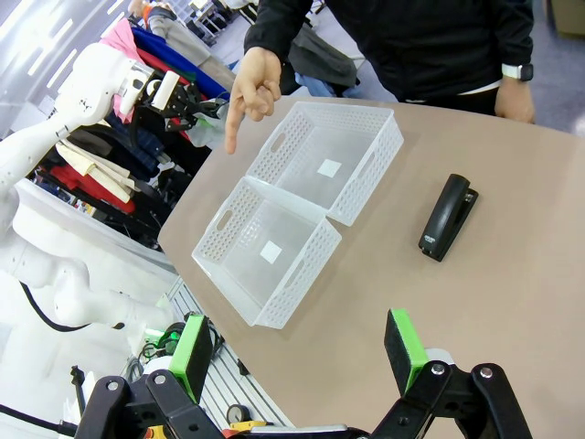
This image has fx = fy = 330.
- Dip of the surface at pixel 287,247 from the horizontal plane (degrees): 2
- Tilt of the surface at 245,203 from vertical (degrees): 7
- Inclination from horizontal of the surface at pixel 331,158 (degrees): 1
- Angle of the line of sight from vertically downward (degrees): 50
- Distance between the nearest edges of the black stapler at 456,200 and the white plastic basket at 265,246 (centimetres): 15
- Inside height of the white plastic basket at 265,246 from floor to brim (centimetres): 7
